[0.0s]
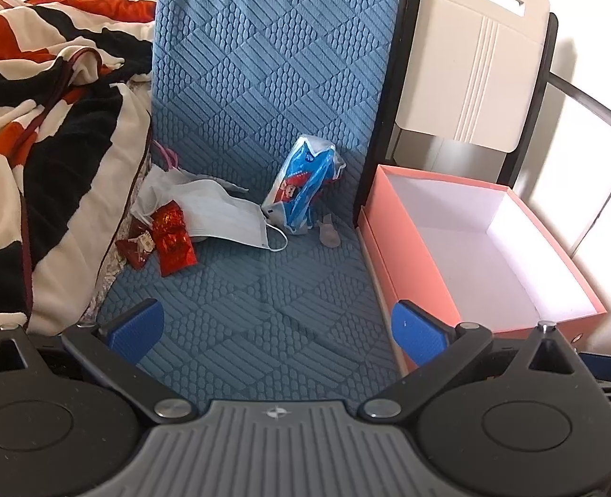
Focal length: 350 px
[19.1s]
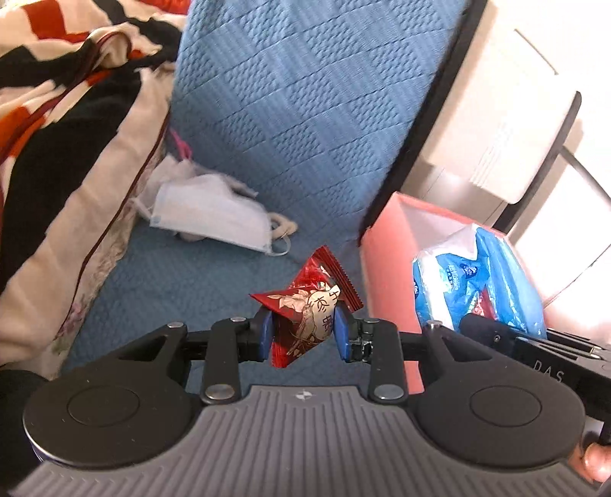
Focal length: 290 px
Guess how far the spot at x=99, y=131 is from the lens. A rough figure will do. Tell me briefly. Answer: About 25cm.
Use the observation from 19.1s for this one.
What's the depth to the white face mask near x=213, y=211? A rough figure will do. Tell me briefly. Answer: 37cm or so.
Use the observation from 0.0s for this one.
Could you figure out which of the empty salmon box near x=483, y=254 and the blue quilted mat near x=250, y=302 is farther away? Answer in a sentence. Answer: My answer is the empty salmon box.
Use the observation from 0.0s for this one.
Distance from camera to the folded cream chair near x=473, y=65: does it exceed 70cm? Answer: No.
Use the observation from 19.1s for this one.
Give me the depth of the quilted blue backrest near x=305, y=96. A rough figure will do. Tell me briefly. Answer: Roughly 37cm from the viewpoint.
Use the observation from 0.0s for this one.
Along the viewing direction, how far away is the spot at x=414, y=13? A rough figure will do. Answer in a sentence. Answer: The spot at x=414, y=13 sits about 44cm away.
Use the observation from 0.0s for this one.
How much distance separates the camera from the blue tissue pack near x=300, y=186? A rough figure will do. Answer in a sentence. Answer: I'd say 54cm.
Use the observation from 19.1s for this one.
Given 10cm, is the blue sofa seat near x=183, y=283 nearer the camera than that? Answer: No.
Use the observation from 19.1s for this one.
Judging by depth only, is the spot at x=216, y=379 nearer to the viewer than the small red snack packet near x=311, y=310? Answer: Yes.
